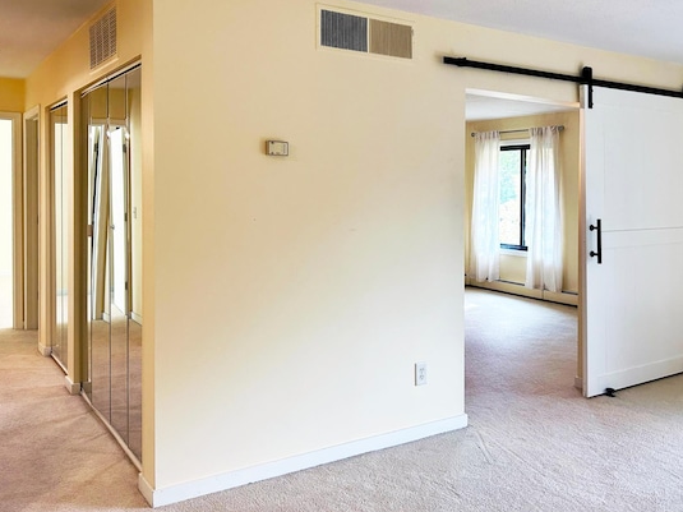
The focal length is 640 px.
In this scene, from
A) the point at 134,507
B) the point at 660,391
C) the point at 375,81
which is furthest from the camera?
the point at 660,391

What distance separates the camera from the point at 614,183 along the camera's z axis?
180 inches

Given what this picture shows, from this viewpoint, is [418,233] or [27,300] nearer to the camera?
[418,233]

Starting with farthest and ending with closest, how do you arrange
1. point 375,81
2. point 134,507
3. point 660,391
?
point 660,391
point 375,81
point 134,507

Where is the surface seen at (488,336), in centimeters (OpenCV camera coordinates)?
(144, 79, 638)

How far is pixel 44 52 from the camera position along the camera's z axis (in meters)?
4.66

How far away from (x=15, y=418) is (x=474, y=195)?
695cm

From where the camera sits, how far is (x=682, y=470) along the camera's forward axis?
3327 millimetres

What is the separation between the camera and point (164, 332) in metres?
2.84

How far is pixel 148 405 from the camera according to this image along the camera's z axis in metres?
2.91

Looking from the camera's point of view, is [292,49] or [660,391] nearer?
[292,49]

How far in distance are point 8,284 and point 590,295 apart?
8251 mm

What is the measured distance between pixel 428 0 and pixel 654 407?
2981 millimetres

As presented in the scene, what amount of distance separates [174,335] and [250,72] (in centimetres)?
127

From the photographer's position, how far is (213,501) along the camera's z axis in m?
2.90

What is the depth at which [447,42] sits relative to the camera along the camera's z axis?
3673 mm

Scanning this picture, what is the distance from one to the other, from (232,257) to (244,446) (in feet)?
2.98

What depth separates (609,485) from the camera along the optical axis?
3.14 metres

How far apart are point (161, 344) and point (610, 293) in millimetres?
3208

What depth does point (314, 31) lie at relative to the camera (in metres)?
3.20

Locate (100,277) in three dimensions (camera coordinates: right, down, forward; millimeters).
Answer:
(-1457, 131, 3832)

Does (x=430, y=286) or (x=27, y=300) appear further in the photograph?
(x=27, y=300)

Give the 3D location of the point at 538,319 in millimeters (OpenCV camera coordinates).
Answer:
(2182, 708, 7247)
